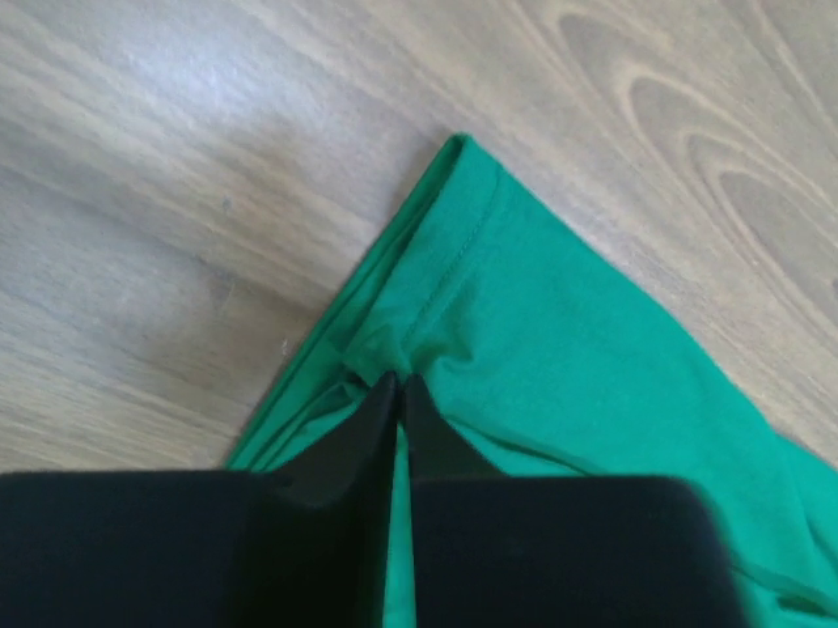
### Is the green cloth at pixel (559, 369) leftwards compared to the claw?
No

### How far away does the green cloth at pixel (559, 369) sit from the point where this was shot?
7.6 in

